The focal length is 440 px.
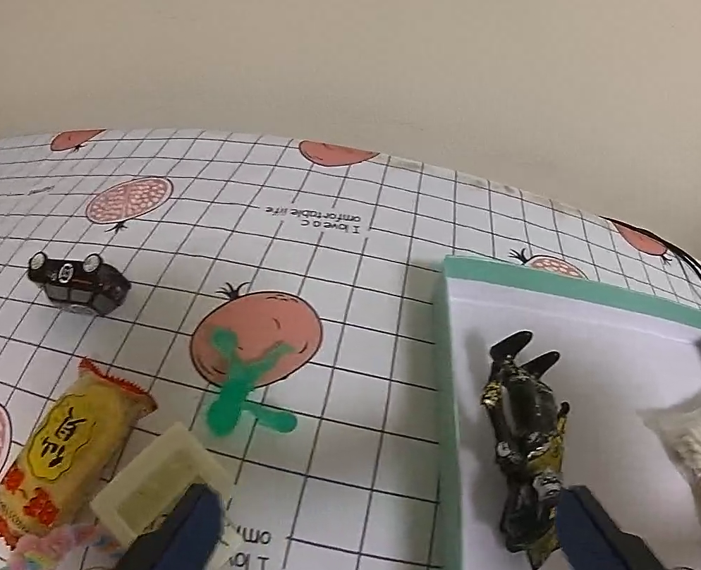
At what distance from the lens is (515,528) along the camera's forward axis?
5.42 inches

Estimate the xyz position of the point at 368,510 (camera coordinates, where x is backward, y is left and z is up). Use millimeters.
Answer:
(-164, -7, -94)

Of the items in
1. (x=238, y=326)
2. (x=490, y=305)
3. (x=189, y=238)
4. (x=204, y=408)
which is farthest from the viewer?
(x=189, y=238)

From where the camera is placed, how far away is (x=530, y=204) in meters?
0.347

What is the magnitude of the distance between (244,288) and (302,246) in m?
0.050

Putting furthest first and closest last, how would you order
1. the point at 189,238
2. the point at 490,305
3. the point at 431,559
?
the point at 189,238 → the point at 490,305 → the point at 431,559

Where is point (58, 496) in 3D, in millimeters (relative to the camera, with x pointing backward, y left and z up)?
(-130, 121, -76)

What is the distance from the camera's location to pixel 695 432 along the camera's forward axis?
17.5cm

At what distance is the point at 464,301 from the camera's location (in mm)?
249

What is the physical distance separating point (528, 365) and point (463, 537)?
0.345 ft

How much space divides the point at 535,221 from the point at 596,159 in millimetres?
126

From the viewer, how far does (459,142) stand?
0.398 metres

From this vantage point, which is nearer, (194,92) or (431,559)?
(431,559)

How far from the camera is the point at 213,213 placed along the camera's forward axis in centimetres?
29.6

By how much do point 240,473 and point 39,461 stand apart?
0.304ft

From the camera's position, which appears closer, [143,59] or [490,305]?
[490,305]

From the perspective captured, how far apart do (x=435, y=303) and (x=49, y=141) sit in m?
0.458

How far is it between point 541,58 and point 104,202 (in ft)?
1.265

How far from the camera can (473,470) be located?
0.177 metres

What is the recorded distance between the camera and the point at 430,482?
0.572ft

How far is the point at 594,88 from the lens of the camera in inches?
12.92

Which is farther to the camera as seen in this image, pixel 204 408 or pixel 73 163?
pixel 73 163

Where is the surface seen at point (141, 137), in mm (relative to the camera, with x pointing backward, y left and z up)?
(-380, 207, 155)
